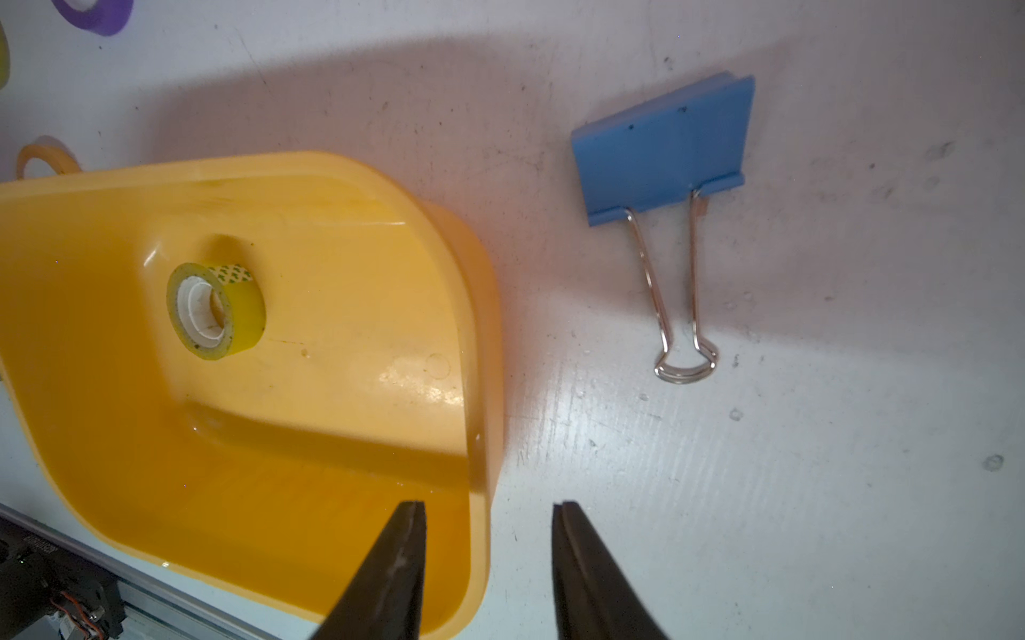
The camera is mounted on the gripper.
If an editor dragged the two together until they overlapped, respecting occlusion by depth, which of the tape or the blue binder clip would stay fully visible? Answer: the blue binder clip
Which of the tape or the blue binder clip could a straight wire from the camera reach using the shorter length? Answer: the blue binder clip
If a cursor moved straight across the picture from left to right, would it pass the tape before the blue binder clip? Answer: yes
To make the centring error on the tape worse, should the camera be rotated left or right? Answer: right
